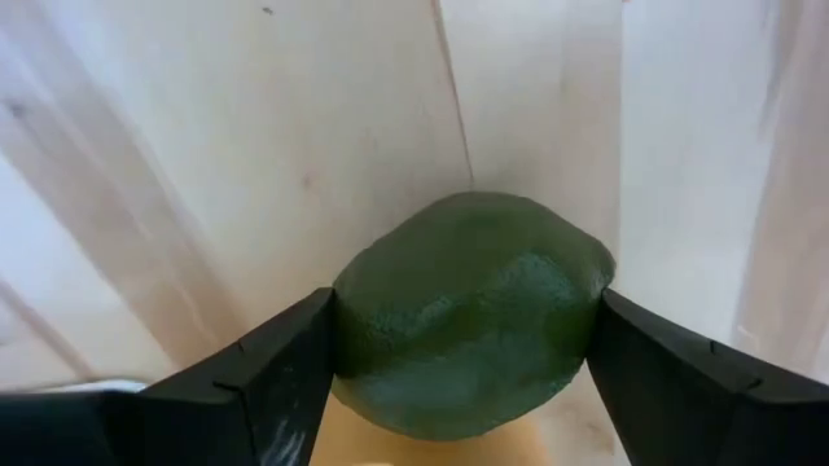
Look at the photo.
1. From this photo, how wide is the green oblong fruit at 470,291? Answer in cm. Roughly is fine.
6 centimeters.
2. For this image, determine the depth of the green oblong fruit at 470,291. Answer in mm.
91 millimeters.
